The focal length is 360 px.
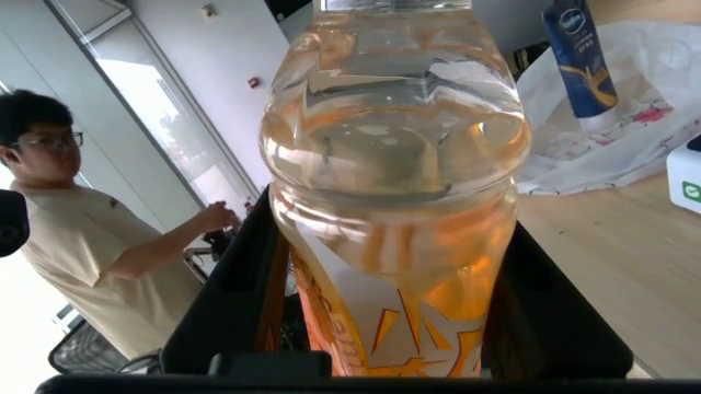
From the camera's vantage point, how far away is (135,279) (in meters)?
1.300

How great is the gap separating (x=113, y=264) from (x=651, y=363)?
4.570ft

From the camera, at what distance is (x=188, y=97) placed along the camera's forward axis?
389.4cm

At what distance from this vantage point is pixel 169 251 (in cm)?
129.2

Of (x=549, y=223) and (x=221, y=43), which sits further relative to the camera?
(x=221, y=43)

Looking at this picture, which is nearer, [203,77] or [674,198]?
[674,198]

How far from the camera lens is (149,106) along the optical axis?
3.751 meters

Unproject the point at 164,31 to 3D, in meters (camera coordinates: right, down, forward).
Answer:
(-1.923, -1.746, 3.737)

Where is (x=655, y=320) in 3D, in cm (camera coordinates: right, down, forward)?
(22.4, 9.0, 25.7)

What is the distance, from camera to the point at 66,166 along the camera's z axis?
124.7 centimetres

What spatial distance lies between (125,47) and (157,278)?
3359 millimetres

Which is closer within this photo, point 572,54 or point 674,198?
point 674,198

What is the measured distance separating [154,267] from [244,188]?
278.8 cm

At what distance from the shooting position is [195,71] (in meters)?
3.843

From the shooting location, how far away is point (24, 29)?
7.335 feet

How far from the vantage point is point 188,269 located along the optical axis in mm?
1521

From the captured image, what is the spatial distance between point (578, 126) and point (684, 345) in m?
0.410
